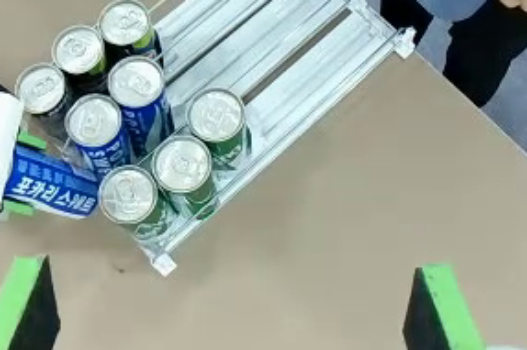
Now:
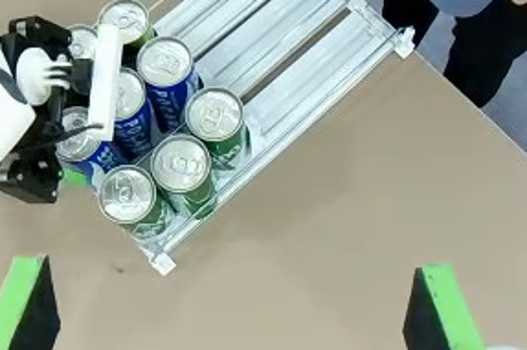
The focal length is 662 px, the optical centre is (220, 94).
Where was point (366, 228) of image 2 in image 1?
[366, 228]
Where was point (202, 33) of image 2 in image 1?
[204, 34]
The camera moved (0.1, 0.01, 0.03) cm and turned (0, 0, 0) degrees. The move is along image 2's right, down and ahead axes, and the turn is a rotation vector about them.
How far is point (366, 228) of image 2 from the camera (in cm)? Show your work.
Same point in image 1: (366, 228)
Lens distortion: small
Without the rotation = (366, 228) rotated by (0, 0, 0) degrees = (366, 228)
Disparity in x = 366 − 366 = 0 px, too small to triangulate
Estimated depth ≈ 67.1 cm
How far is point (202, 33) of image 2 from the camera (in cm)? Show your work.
Same point in image 1: (204, 34)
Lens distortion: small
Without the rotation = (204, 34) rotated by (0, 0, 0) degrees = (204, 34)
Disparity in x = 204 − 202 = 2 px, too small to triangulate
Estimated depth ≈ 76.1 cm
